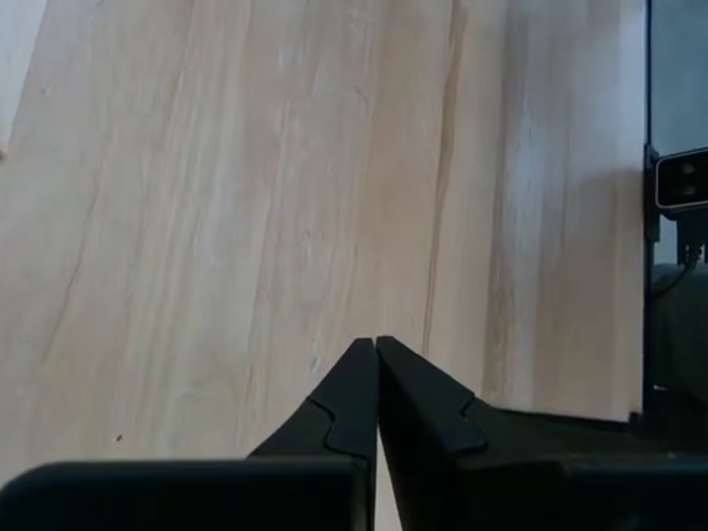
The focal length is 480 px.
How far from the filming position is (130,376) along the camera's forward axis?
0.534 feet

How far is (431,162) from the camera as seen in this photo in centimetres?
26.2

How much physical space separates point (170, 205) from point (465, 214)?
16.5 cm

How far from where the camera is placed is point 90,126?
162 millimetres

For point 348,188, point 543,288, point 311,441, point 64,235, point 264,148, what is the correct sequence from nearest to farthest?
point 311,441, point 64,235, point 264,148, point 348,188, point 543,288

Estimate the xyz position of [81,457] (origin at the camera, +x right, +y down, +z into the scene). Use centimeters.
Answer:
(-9.0, 6.4, 15.1)

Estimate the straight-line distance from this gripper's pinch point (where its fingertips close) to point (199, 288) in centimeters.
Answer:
9.5

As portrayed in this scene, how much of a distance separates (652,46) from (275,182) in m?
0.412

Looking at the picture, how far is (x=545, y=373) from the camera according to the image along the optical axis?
0.309 metres

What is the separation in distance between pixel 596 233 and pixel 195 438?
0.312 meters

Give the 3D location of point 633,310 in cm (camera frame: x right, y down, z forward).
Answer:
(21.6, 3.5, 38.1)

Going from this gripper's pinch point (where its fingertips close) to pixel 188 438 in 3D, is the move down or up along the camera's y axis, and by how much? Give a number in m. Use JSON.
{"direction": "down", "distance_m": 0.044}

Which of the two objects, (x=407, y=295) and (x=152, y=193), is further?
(x=407, y=295)

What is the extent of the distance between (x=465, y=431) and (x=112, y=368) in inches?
5.41

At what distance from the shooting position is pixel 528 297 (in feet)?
0.999

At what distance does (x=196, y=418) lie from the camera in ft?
0.575

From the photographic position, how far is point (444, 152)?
268 mm

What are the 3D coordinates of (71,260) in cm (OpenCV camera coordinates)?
(-9.5, -0.2, 15.5)

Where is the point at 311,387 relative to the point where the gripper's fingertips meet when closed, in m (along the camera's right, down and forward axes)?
(-0.022, 0.033, 0.097)

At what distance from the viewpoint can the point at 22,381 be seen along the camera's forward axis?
14.3 cm

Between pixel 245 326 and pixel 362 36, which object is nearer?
pixel 245 326

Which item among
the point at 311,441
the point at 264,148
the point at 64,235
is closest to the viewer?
the point at 311,441

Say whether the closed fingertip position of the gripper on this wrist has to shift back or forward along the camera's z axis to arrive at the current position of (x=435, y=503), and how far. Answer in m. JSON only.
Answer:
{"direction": "back", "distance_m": 0.044}

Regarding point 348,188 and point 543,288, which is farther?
point 543,288

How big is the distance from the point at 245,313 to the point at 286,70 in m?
0.109

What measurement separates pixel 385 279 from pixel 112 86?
0.468ft

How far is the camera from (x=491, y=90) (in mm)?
298
